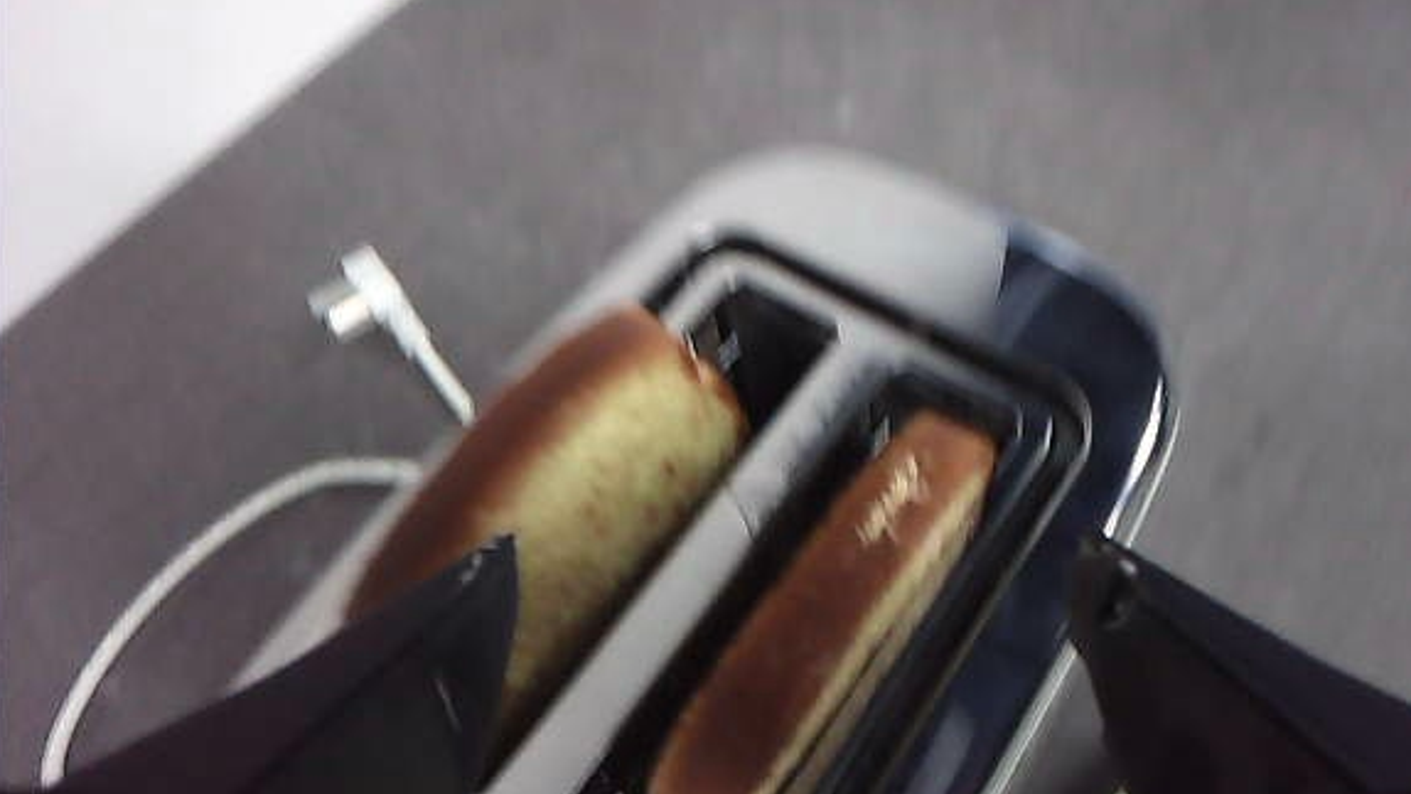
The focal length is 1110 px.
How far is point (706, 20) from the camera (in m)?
0.64
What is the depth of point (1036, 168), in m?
0.56
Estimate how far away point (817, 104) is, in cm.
59.7
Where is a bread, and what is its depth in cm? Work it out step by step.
Location: (817, 640)
Opposite edges: (761, 599), (877, 678)
Size in the image = √((877 − 761)² + (678 − 599)²) = 140 px
Physical size ≈ 3.0 cm
Depth = focal length × physical size ÷ size in the image = 1110 × 3.0 ÷ 140 = 23.8 cm
